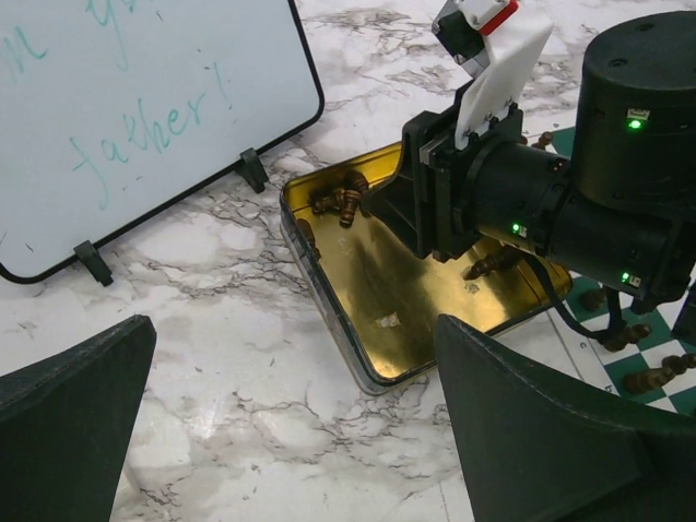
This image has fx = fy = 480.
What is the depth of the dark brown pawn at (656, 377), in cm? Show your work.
True size ≈ 3.6 cm
Edges: (626, 386), (674, 373)
Apparent size = √((674 - 626)² + (386 - 373)²) = 50 px
Depth = focal length × true size / apparent size = 480 × 3.6 / 50 = 34.6 cm
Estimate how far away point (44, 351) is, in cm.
35.6
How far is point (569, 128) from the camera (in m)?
0.48
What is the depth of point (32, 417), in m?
0.08
